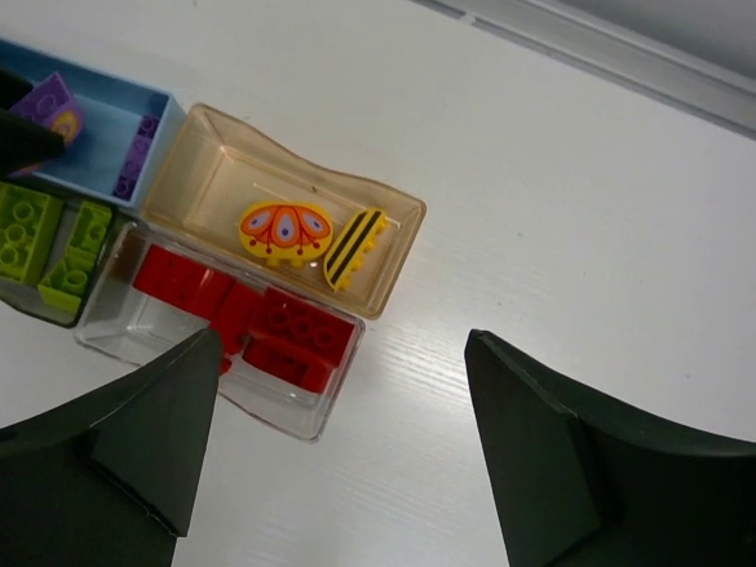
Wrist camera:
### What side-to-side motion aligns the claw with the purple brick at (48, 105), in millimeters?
Left 166 millimeters.

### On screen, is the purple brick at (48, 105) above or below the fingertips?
Above.

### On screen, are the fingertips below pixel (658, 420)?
No.

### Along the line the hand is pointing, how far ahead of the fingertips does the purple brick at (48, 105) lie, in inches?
Approximately 6.9 inches.

